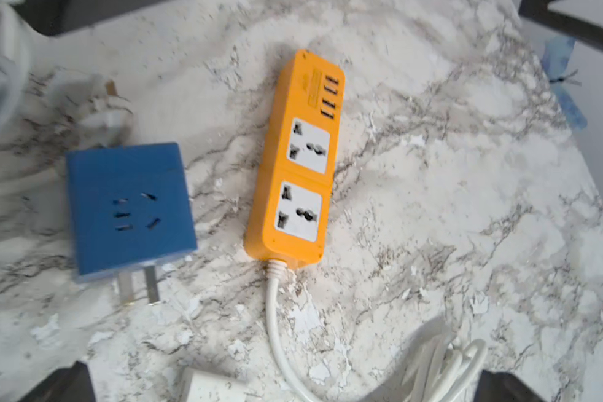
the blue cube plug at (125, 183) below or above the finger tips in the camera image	above
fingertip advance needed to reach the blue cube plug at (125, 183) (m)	0.127
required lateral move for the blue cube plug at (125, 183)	left
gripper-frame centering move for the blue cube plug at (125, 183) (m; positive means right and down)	[-0.082, 0.023]
